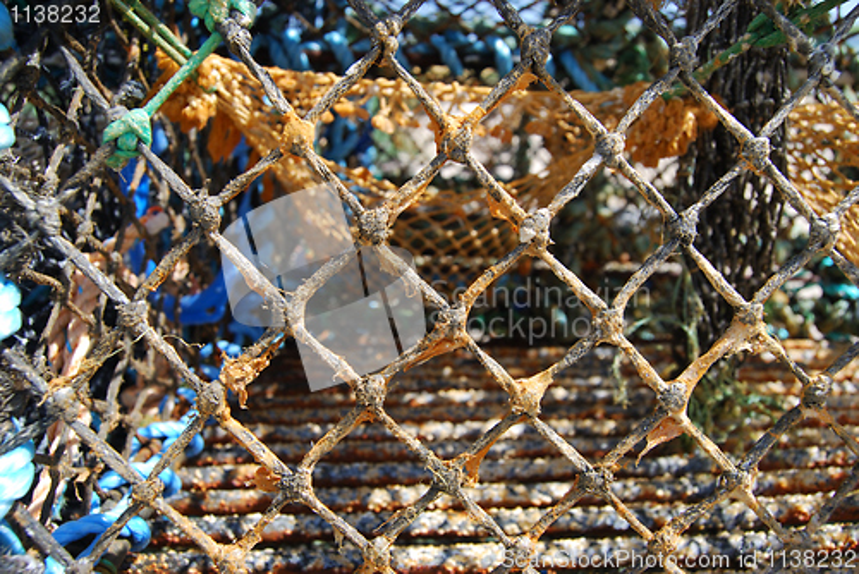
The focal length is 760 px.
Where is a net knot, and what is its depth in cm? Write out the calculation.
Pixel: (127, 136)
Edges: (109, 165), (145, 110)
Size in the image = sqrt((145 - 109)^2 + (165 - 110)^2) = 66 px
Real size: about 2.5 cm
Distance = focal length * real size / size in the image = 760 * 2.5 / 66 = 28.8 cm
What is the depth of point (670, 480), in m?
0.382
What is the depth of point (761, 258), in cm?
39.7
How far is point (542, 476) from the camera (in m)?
0.386
